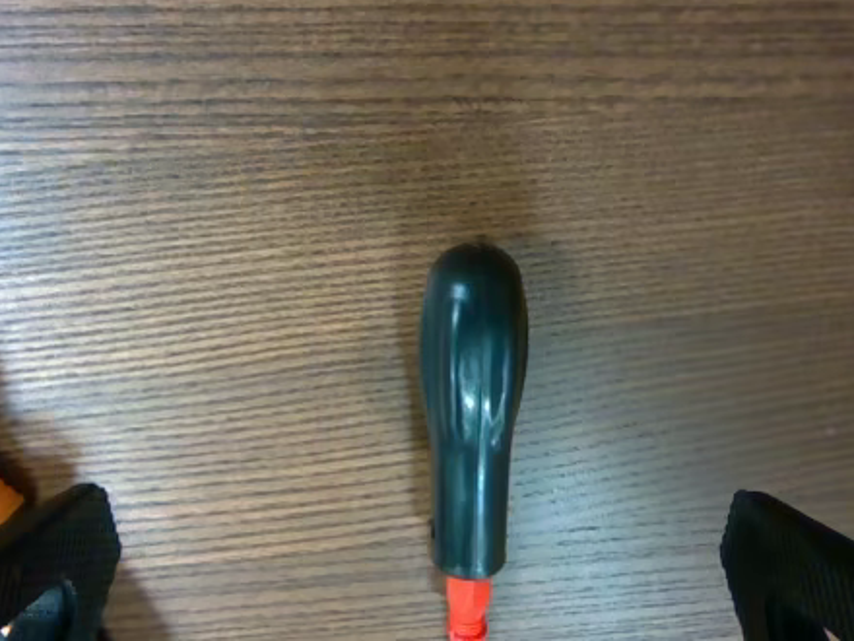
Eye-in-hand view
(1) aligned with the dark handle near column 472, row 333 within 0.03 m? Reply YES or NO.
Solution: YES
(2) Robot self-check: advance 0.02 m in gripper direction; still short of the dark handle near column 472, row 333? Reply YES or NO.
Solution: YES
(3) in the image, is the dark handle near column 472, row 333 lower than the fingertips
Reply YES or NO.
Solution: NO
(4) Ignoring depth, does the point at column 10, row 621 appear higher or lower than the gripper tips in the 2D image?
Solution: lower
